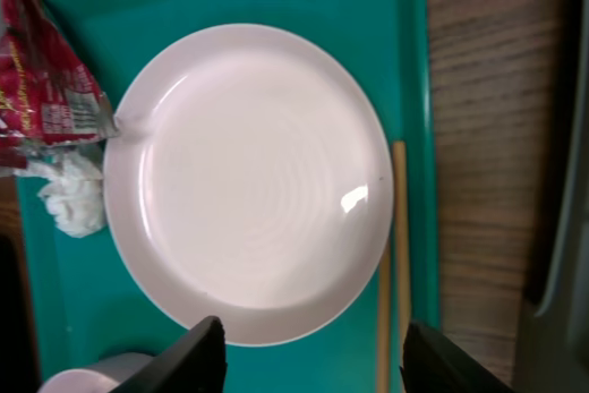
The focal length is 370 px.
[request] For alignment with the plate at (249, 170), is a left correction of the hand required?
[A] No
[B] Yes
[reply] [B]
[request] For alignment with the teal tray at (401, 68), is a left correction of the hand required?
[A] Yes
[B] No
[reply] [B]
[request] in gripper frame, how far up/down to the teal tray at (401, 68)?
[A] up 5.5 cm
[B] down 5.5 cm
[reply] [A]
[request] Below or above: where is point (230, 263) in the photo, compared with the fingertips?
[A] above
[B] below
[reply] [A]
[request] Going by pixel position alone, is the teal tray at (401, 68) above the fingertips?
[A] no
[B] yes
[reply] [B]
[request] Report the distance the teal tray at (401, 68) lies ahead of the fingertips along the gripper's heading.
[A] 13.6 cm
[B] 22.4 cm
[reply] [A]
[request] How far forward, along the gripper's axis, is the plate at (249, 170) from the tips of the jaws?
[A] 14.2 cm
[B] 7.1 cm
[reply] [A]
